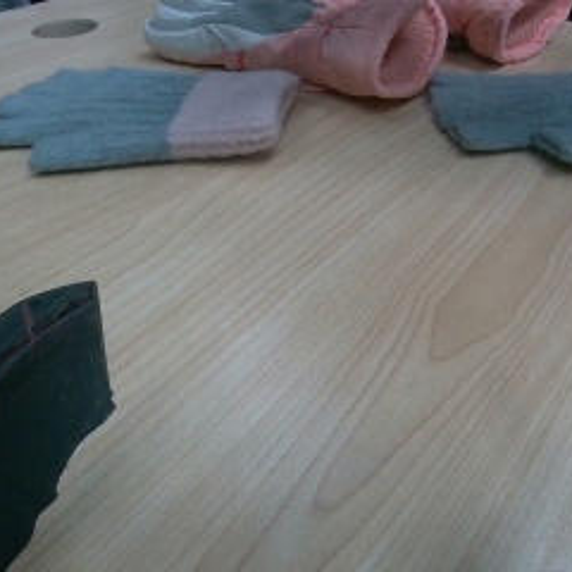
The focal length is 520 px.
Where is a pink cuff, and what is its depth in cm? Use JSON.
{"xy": [365, 51], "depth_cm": 26.4}
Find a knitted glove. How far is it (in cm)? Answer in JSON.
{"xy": [113, 117], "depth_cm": 26.1}
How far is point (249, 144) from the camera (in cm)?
24.1
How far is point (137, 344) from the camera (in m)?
0.164
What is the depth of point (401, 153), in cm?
25.4
